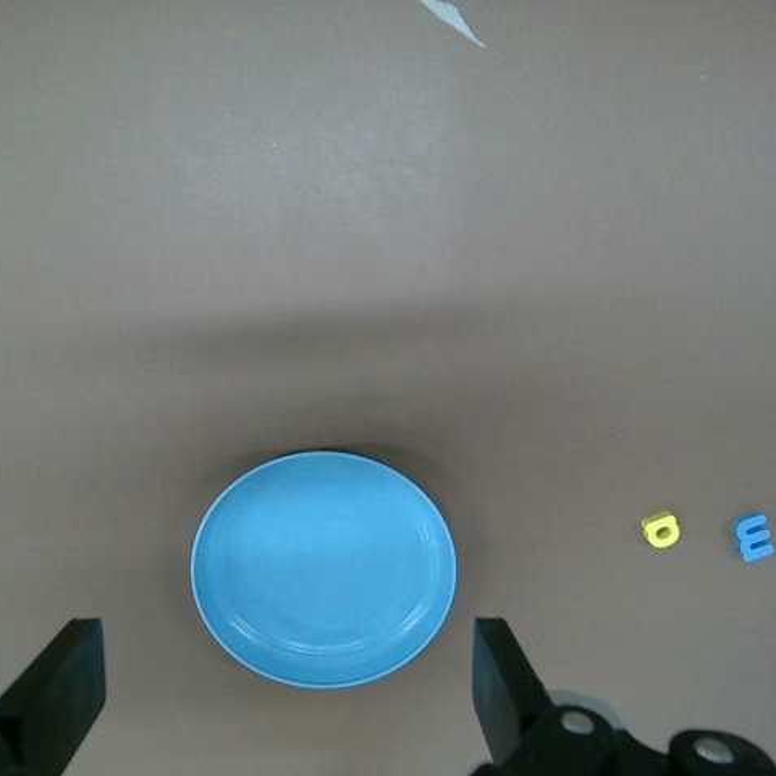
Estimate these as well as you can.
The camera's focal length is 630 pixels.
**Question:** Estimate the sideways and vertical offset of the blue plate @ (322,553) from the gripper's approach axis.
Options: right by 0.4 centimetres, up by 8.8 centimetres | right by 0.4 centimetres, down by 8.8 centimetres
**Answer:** right by 0.4 centimetres, down by 8.8 centimetres

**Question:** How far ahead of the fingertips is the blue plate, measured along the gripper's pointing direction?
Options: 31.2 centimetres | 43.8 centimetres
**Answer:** 31.2 centimetres

